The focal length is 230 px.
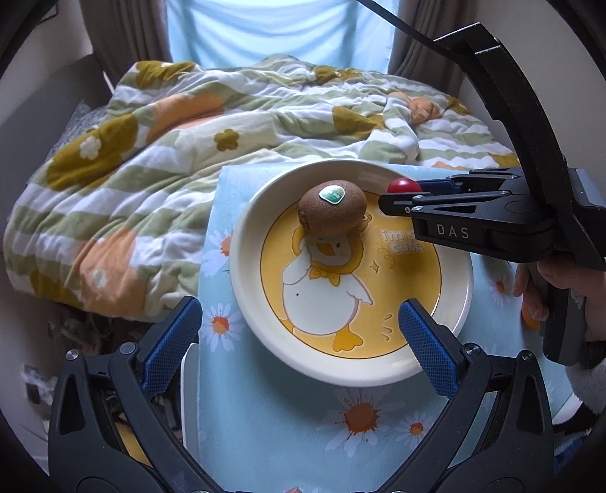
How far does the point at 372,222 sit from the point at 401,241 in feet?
0.111

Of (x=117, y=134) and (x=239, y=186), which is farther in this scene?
(x=117, y=134)

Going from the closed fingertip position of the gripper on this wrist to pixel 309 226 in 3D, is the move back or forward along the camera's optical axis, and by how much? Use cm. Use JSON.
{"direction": "forward", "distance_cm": 5.8}

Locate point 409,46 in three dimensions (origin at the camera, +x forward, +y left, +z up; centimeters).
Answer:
(90.5, -61.5, 105.6)

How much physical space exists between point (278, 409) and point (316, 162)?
0.705 ft

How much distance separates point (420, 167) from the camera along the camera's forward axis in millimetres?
284

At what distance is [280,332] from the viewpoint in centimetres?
15.1

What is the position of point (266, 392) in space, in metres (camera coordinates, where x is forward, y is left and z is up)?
(0.140, 0.026, -0.117)

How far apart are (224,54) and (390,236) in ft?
4.637

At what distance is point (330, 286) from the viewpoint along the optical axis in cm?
18.2

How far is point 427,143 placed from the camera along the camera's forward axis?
25.63 inches

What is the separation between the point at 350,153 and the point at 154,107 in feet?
1.925

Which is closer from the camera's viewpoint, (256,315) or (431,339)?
(431,339)

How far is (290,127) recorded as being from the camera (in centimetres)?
59.4

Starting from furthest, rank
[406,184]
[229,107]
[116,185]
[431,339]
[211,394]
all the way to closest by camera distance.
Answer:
[229,107]
[116,185]
[406,184]
[211,394]
[431,339]

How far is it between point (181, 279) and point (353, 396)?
34.0cm

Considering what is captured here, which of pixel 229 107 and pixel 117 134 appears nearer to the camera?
pixel 117 134

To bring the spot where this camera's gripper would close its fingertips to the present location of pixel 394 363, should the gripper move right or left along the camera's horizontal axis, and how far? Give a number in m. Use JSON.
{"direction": "right", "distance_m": 0.064}

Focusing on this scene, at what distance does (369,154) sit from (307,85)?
1.971ft

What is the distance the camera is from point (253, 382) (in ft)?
0.471

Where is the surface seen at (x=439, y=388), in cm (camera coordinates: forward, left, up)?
(6.2, -5.2, -5.9)

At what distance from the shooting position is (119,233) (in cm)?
42.4

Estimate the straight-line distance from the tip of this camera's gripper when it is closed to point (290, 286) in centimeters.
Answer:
5.2

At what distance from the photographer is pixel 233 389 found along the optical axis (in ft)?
0.455

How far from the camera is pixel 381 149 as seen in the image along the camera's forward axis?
18.16 inches

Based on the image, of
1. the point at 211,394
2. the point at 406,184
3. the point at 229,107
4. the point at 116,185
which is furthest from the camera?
the point at 229,107

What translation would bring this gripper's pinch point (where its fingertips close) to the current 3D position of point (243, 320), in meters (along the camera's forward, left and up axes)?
(0.041, 0.045, -0.035)
